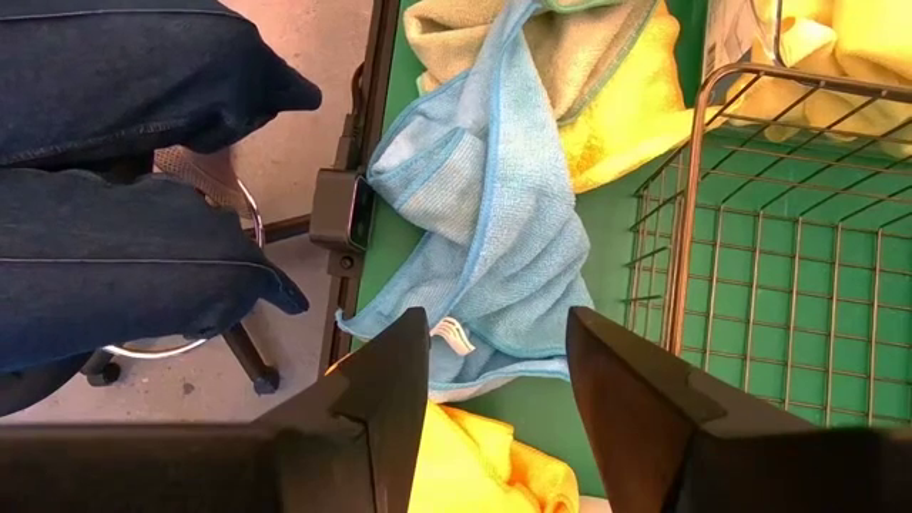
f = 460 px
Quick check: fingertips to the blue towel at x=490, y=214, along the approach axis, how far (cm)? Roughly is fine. 14
